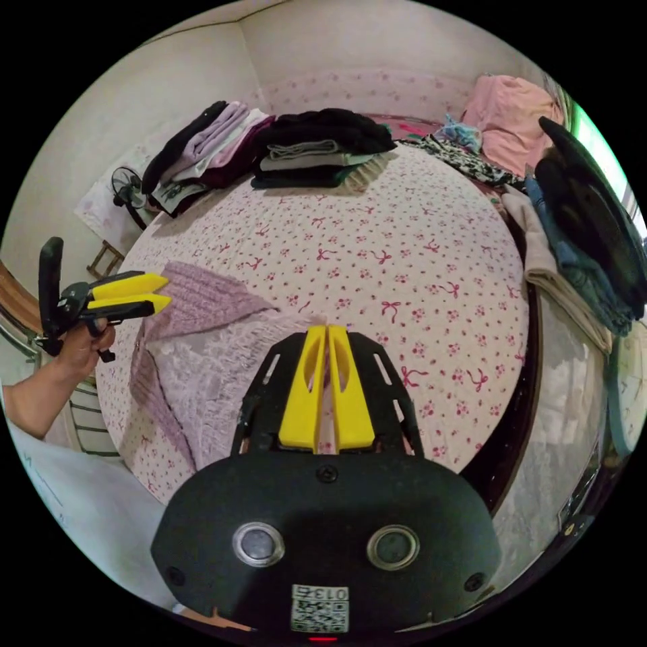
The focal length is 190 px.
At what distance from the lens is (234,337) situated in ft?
0.745

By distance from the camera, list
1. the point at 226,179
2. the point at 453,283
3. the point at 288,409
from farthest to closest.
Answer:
the point at 226,179, the point at 453,283, the point at 288,409

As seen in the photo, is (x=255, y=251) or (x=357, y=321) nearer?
(x=357, y=321)

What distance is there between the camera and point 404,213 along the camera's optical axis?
0.279 m

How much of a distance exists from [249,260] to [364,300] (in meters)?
0.201

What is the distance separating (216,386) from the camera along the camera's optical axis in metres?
0.203

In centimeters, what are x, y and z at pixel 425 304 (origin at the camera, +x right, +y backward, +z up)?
(12.3, -21.2, 3.0)

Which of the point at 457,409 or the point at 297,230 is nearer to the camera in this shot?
the point at 457,409

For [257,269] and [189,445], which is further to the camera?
[257,269]

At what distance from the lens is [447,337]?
19.3cm

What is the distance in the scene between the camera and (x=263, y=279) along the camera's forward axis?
266mm

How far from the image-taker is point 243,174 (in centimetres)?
45.6

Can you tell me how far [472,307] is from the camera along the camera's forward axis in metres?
0.200

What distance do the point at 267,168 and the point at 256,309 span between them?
35.6 cm

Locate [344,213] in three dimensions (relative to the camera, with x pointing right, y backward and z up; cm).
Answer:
(3.4, -29.7, 20.2)

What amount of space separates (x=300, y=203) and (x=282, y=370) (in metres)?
0.365

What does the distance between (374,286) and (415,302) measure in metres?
0.055

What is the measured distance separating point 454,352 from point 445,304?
6.2cm

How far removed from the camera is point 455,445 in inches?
5.81

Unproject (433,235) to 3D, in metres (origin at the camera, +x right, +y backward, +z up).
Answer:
(0.172, -0.252, 0.149)

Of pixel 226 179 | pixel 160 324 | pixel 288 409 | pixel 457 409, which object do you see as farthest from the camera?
pixel 226 179

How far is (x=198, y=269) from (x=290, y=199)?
0.237 m

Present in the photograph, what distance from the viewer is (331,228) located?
0.286 m
